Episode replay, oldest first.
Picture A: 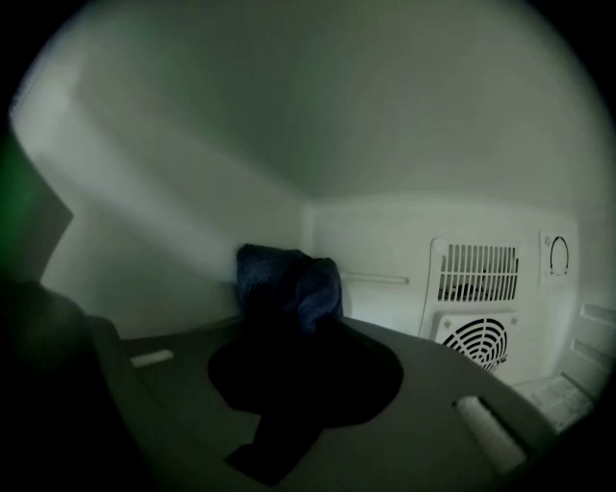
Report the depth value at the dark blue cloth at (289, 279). 10.9 centimetres
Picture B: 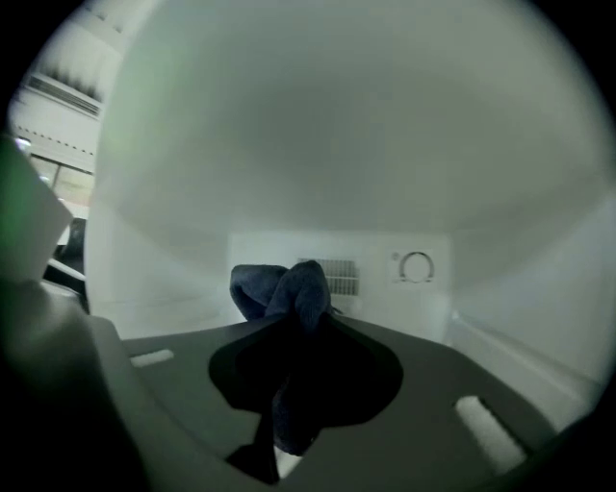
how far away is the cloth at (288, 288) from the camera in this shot 10.4 centimetres
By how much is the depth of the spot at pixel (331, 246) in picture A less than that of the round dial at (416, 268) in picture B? 2.6 centimetres
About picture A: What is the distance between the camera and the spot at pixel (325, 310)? 9.9 centimetres
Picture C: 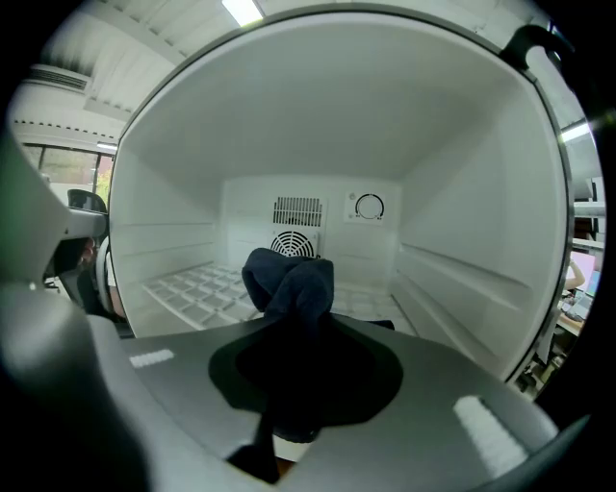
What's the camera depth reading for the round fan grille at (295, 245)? 24.5 centimetres
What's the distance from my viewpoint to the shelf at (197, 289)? 16.9 centimetres
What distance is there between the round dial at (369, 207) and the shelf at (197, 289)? 28.4 centimetres
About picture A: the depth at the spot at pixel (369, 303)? 11.6 centimetres
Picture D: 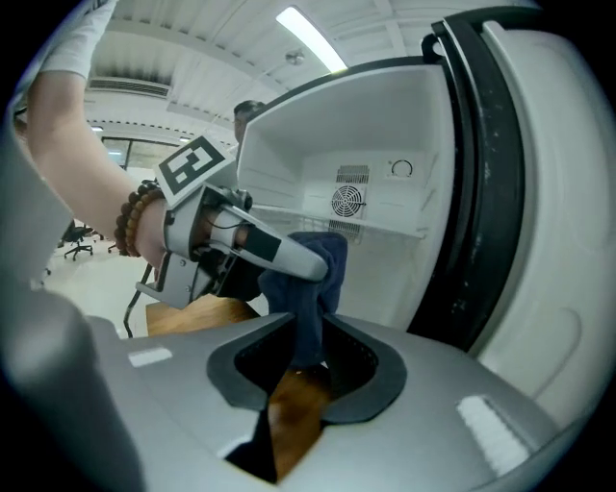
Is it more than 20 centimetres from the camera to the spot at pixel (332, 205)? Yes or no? yes
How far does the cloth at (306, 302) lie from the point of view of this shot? 11.6 centimetres
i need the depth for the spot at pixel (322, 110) 20.1 centimetres
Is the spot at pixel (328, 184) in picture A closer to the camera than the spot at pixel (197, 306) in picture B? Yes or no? yes
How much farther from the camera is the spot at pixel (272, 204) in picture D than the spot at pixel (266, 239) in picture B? 17.2 centimetres
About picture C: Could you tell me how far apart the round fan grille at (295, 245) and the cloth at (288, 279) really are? 14.0 centimetres
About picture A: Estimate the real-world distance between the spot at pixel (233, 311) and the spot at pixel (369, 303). 11.2 centimetres
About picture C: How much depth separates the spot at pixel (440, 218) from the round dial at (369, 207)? 11.1 centimetres
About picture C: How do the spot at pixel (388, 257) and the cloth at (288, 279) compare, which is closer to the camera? the cloth at (288, 279)
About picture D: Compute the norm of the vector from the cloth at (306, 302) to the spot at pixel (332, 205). 31.1 centimetres
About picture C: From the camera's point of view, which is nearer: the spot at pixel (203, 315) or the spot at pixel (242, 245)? the spot at pixel (203, 315)
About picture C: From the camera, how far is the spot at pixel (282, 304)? 10.1 centimetres
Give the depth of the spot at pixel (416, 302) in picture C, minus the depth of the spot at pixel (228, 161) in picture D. 3.4 centimetres
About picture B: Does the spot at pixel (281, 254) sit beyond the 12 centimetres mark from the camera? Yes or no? yes
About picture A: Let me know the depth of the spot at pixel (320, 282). 10.8 centimetres
